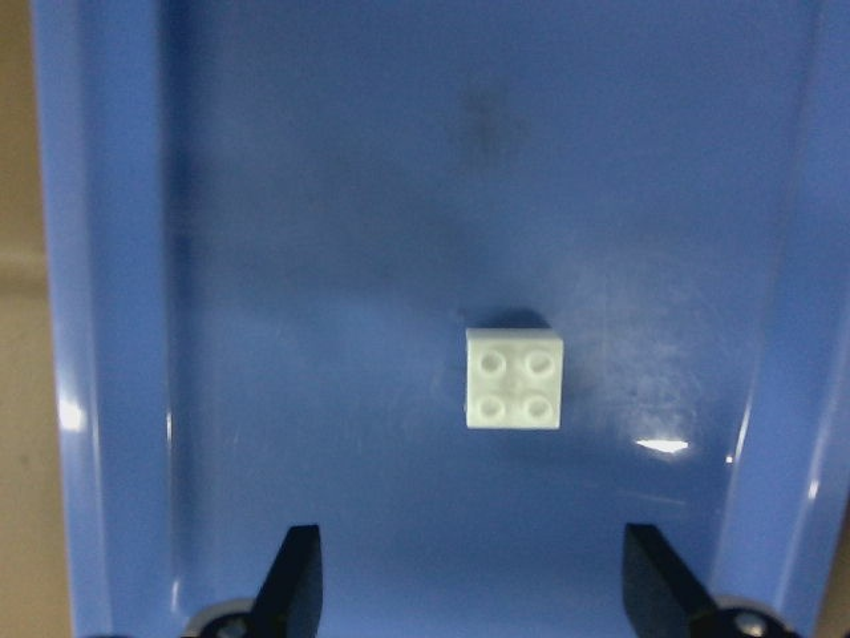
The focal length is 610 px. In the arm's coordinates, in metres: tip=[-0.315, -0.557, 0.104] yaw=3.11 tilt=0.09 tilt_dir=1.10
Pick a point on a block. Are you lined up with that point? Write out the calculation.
Block: at (514, 366)
Where the gripper would land: (468, 428)
Error right in the picture: about 0.017 m
Error up in the picture: about 0.026 m
Picture right, in the arm's axes = (cos(yaw), sin(yaw)) = (cos(3.11), sin(3.11)) = (-1.000, 0.032)
Picture up, in the arm's axes = (-sin(yaw), cos(yaw)) = (-0.032, -1.000)
Move = error right * picture right + error up * picture up = 0.017 * (-1.000, 0.032) + 0.026 * (-0.032, -1.000) = (-0.018, -0.025) m
Goal = tip + move = (-0.315, -0.557) + (-0.018, -0.025) = (-0.333, -0.582) m
Length of the move = sqrt((-0.018)^2 + (-0.025)^2) = 0.031 m
Lined up (within 0.02 m)? 0.031 >= 0.02, so no
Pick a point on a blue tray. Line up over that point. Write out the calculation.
Blue tray: at (296, 192)
Where the gripper would land: (468, 428)
Error right in the picture: about -0.066 m
Error up in the picture: about 0.091 m
Picture right, in the arm's axes = (cos(yaw), sin(yaw)) = (cos(3.11), sin(3.11)) = (-1.000, 0.032)
Picture up, in the arm's axes = (-sin(yaw), cos(yaw)) = (-0.032, -1.000)
Move = error right * picture right + error up * picture up = -0.066 * (-1.000, 0.032) + 0.091 * (-0.032, -1.000) = (0.063, -0.093) m
Goal = tip + move = (-0.315, -0.557) + (0.063, -0.093) = (-0.252, -0.650) m
Length of the move = sqrt(0.063^2 + (-0.093)^2) = 0.112 m
Lined up before the move (within 0.02 m)? 0.112 >= 0.02, so no
